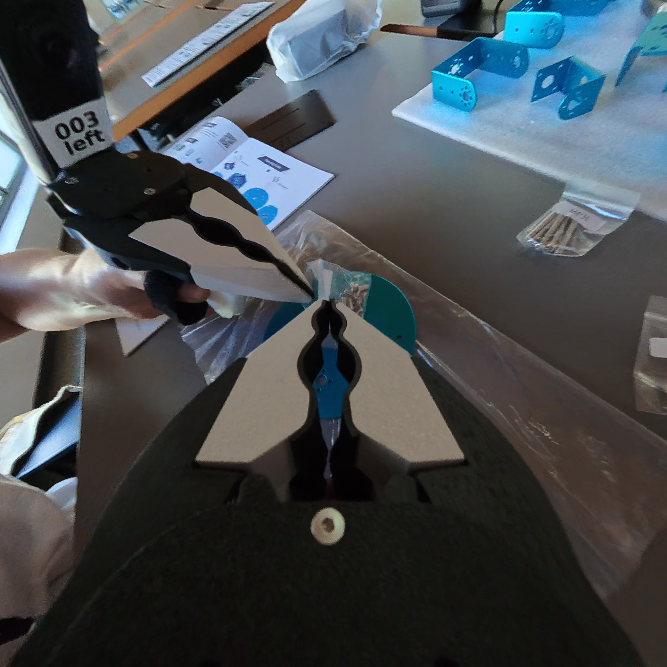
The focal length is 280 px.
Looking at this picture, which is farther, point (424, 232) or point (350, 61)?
point (350, 61)

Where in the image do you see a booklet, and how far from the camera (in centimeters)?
(260, 169), 36.6 centimeters

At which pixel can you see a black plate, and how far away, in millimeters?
(292,122), 398 millimeters

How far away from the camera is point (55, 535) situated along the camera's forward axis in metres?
0.310

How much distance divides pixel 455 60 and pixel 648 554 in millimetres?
403

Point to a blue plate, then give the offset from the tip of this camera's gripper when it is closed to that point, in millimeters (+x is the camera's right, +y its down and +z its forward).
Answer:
[328, 391], offset (-3, 54, 36)

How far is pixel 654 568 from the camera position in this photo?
0.108 m

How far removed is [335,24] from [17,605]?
30.51 inches

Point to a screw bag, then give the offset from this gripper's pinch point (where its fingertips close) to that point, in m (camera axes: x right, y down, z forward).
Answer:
(574, 227), offset (0.157, -0.053, 0.029)

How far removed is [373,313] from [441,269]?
58 millimetres

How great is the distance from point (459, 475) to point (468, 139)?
0.300m

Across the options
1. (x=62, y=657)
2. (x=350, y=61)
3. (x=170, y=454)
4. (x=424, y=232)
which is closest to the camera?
(x=62, y=657)

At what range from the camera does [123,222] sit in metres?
0.155

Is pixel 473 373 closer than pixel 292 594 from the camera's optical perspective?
No

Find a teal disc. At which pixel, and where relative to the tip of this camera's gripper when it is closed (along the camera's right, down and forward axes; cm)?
[388,306], offset (4.1, -0.4, 5.2)

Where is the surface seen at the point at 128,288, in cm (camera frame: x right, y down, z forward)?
(-15.5, -3.4, 21.1)

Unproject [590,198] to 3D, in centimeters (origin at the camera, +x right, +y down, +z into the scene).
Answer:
(17.0, -8.9, 18.5)

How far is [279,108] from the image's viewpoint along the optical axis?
43.7 cm

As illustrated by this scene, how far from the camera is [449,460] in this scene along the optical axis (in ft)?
0.211

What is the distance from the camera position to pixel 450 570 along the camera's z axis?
1.75 inches

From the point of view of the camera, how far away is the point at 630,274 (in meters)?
0.159

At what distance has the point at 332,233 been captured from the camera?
10.33 inches
